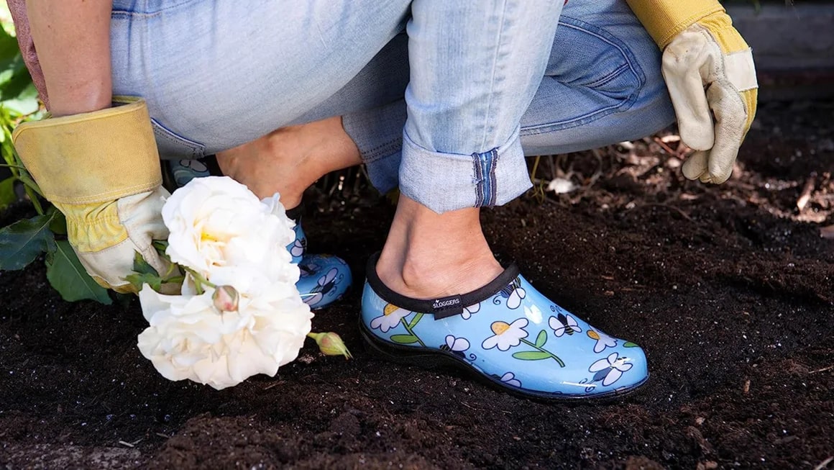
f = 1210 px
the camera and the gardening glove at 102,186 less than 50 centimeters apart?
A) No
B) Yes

A

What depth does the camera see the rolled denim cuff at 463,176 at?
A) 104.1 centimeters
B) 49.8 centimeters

A

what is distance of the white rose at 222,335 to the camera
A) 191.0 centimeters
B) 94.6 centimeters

B

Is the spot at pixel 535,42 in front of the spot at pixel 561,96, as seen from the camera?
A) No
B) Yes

B

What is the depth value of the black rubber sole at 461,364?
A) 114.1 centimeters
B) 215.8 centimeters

A

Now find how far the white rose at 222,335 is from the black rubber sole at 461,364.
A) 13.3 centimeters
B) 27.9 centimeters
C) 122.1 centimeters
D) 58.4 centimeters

B

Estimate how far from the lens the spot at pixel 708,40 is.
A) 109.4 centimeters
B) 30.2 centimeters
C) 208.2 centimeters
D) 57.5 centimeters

A

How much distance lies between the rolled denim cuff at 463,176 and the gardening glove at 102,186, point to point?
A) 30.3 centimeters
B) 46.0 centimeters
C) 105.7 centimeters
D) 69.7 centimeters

A

